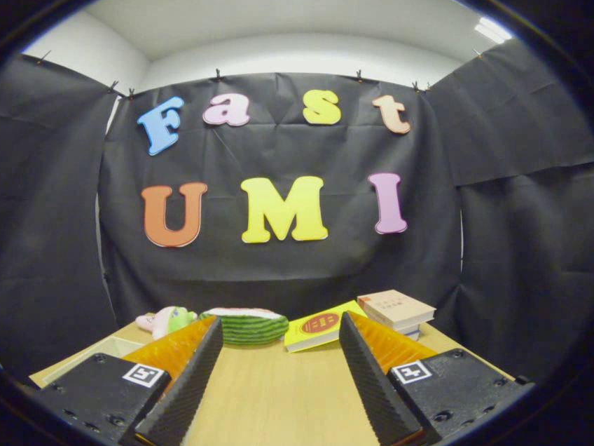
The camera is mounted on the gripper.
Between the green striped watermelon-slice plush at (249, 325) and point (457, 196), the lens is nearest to the green striped watermelon-slice plush at (249, 325).
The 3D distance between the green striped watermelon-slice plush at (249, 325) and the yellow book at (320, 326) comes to 22 cm.
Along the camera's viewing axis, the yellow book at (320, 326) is 64 cm out.
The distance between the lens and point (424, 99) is 103 cm.
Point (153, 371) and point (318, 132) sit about 110 cm from each other.
